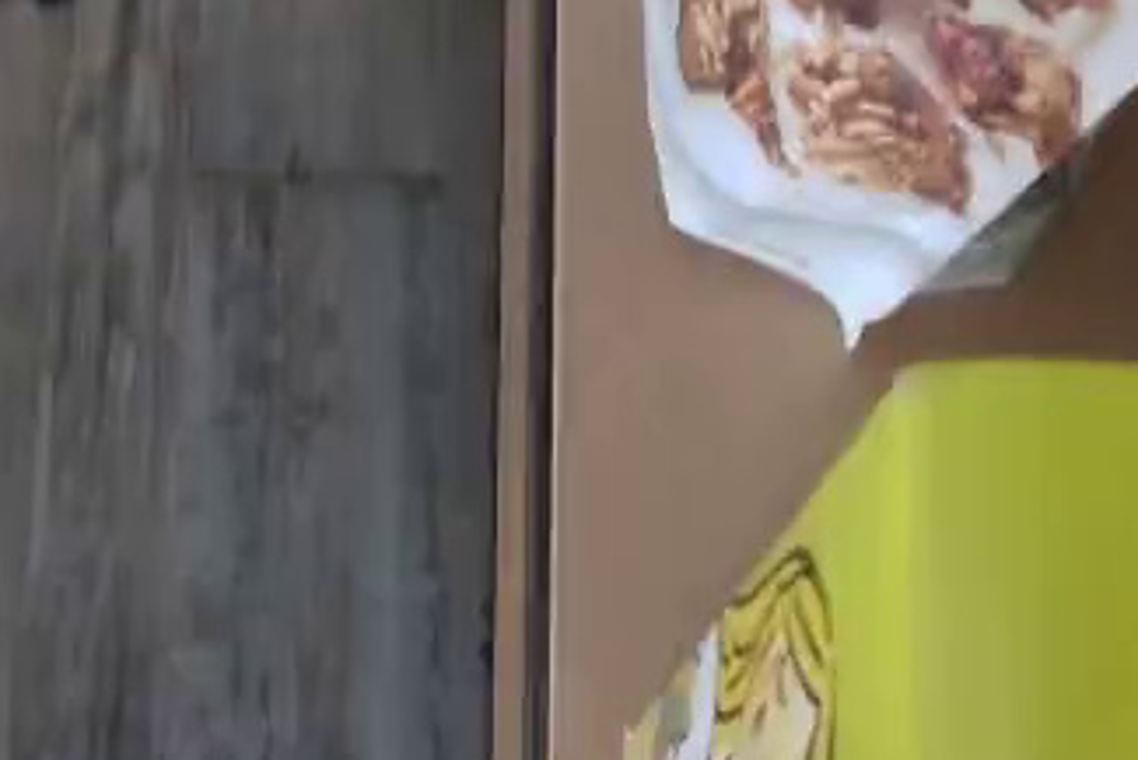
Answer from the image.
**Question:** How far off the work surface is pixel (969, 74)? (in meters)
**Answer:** 0.078

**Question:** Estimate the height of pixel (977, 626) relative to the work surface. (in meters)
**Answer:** 0.152

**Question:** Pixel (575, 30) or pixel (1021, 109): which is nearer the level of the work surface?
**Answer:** pixel (575, 30)

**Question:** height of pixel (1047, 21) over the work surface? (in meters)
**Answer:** 0.095

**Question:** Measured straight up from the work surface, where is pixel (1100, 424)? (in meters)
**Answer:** 0.154

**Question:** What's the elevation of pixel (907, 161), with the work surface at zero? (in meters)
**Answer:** 0.052

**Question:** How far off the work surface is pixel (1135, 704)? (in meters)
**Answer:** 0.154

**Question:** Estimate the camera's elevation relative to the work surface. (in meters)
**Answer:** 0.298

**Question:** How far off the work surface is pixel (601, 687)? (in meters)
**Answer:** 0.000

